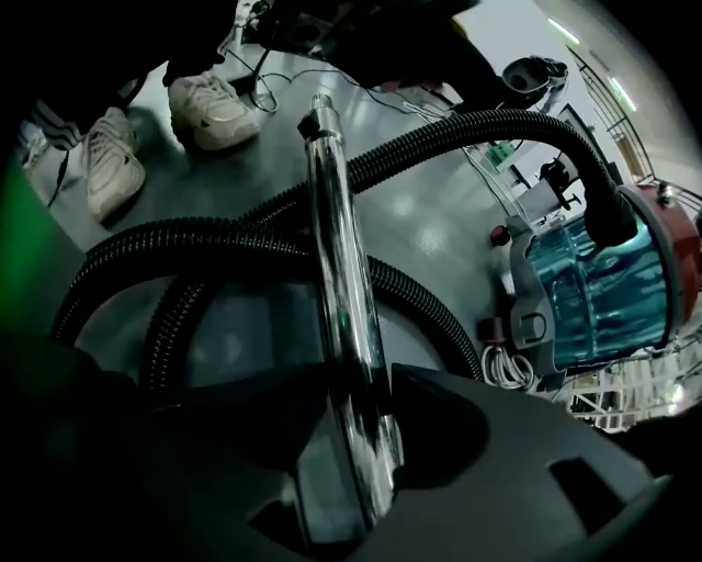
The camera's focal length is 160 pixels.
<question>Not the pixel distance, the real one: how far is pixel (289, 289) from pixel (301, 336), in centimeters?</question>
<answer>Straight line: 4.9cm.</answer>
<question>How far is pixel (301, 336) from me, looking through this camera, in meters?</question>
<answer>0.156m.</answer>
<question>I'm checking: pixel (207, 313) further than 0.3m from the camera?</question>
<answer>No.</answer>
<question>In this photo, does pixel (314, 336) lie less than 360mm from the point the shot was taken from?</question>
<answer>Yes.</answer>
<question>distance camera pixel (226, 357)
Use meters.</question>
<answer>It's 0.126m away.</answer>
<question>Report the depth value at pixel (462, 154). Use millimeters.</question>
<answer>The camera is 518mm from pixel (462, 154).</answer>
